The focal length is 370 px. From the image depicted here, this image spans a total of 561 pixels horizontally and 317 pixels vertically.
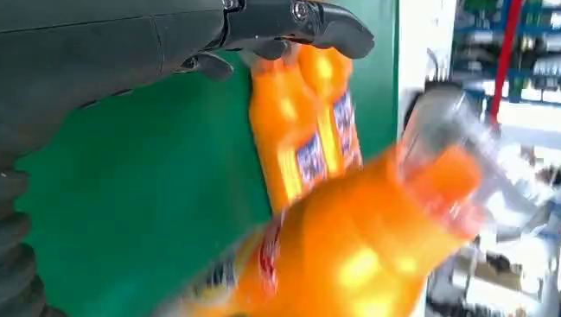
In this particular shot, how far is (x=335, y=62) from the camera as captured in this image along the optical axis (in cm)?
43.4

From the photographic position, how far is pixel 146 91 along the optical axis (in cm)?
29.8

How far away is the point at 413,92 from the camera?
0.933 meters

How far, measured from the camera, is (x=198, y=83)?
34.2 centimetres

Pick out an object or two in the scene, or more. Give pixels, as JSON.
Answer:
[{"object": "held bottle", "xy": [358, 264]}]

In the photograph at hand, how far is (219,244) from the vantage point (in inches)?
16.08

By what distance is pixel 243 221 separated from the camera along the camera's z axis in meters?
0.440

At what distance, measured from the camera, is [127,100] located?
0.285 metres
